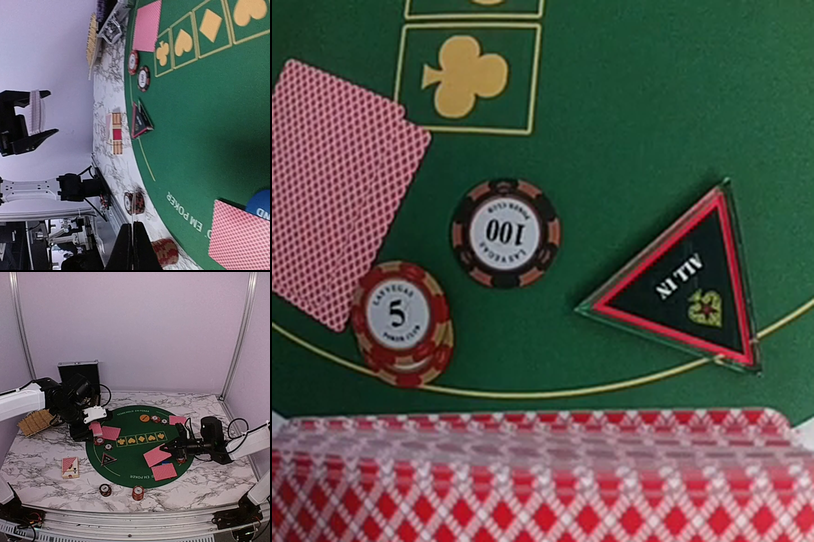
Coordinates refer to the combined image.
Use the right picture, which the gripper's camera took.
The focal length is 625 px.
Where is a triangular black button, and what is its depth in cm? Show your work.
Location: (683, 283)
Edges: (670, 340), (726, 192)
Size in the image = sqrt((726 - 670)^2 + (340 - 192)^2) = 158 px
Physical size: about 5.5 cm
Depth = focal length * physical size / size in the image = 625 * 5.5 / 158 = 21.8 cm
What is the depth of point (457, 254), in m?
0.23
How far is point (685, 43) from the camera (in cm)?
20.7
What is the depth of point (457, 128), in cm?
22.8
